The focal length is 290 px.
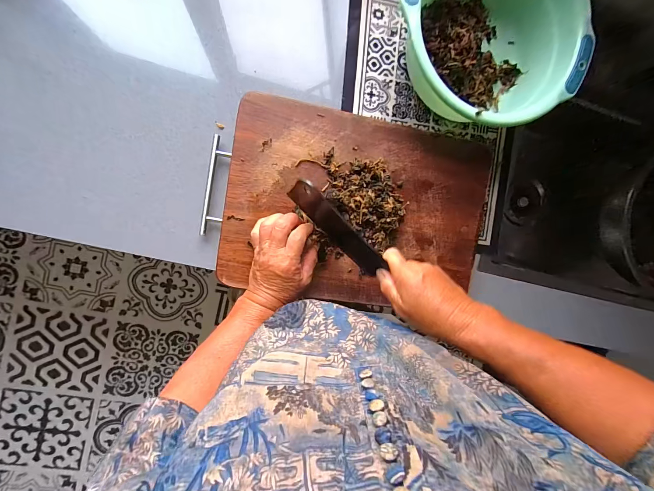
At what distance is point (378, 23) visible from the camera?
0.452 metres

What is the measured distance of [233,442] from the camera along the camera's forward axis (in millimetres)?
191

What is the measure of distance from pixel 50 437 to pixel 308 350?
1575mm

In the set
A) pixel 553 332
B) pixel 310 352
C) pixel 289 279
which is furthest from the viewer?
pixel 553 332

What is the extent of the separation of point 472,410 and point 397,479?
0.229ft

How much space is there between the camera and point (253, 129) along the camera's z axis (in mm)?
406

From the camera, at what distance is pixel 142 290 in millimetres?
1197

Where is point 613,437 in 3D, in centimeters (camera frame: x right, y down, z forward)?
(22.4, 15.0, 22.6)

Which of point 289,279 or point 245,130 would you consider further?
point 245,130

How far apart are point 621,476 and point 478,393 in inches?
3.57

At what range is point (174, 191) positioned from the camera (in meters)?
0.428

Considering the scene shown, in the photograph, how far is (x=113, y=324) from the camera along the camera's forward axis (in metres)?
1.190

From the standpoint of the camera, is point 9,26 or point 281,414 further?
point 9,26

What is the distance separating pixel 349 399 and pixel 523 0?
622mm

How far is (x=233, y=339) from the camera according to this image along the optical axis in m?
0.337

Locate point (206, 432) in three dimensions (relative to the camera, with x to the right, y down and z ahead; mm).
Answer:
(-80, 124, 193)

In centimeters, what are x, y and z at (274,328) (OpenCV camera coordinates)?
(-5.7, 9.0, 31.5)

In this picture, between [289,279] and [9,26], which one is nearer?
[289,279]

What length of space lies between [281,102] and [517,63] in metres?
0.399

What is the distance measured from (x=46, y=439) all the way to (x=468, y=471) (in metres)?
1.691

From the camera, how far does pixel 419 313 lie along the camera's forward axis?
1.019ft

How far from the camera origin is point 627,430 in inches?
8.82

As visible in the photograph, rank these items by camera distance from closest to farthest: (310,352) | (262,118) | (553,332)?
(310,352)
(262,118)
(553,332)
